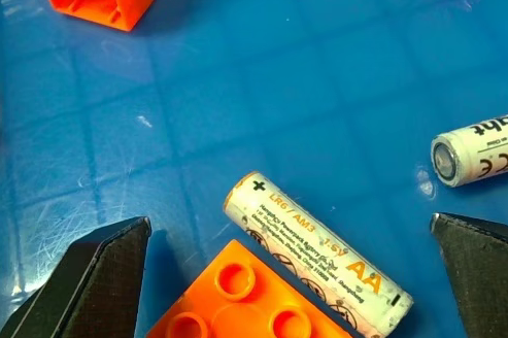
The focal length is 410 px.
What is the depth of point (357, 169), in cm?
11.5
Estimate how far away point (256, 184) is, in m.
0.104
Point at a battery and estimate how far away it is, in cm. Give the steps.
Pixel: (317, 256)
Endpoints: (234, 187), (396, 324)
Size in pixels = √((396 - 234)² + (324 - 187)²) = 212 px
Actual size ≈ 4.9 cm
Distance = focal length · actual size / size in pixels = 410 · 4.9 / 212 = 9.5 cm
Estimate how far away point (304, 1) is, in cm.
13.7
